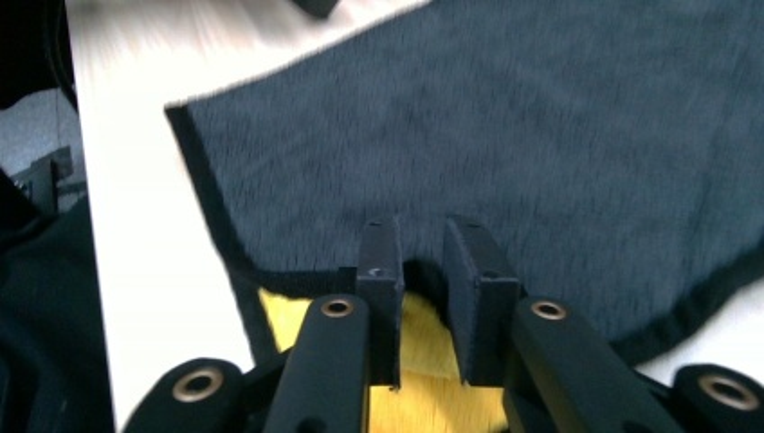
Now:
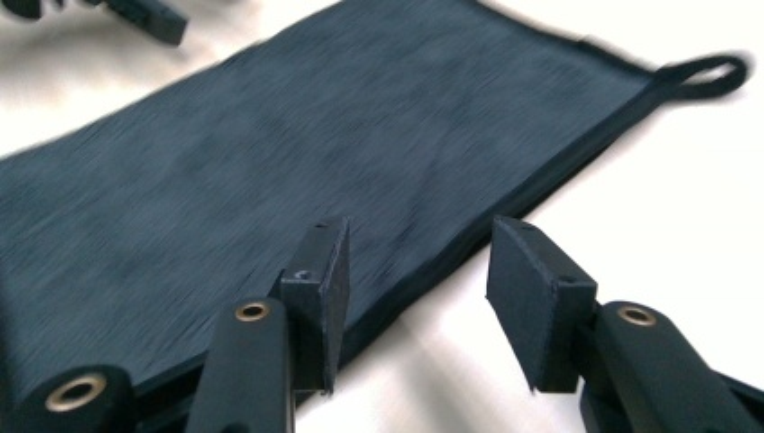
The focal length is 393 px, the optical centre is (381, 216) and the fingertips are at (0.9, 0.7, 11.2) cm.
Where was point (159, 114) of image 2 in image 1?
[363, 56]
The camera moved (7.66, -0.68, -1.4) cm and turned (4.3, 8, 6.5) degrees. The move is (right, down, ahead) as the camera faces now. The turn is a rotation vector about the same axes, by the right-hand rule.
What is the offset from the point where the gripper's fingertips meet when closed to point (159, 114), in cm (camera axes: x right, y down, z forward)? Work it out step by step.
In image 1: (363, 56)
Lens distortion: small
Without the rotation = (363, 56) rotated by (-4.3, -8, -6.5) degrees = (292, 93)
Parallax in x = 292 − 159 = 133 px
Pixels from centre = 292 − 381 = -89 px
Depth = (focal length × move right − pixels from centre × move ahead) ÷ parallax = (393 × 7.66 − (-89) × (-1.4)) ÷ 133 = (3010.38 − 124.6) ÷ 133 = 2885.78 ÷ 133 = 21.7 cm
Right of the camera ≈ -12.4 cm
Down from the camera ≈ -5.7 cm
From the fingertips = (right, down, depth) − fingertips = (-12.4, -5.7, 21.7) − (0.9, 0.7, 11.2) = (-13.3, -6.4, 10.5) cm
If I closed now, would that point be between the fingertips? no
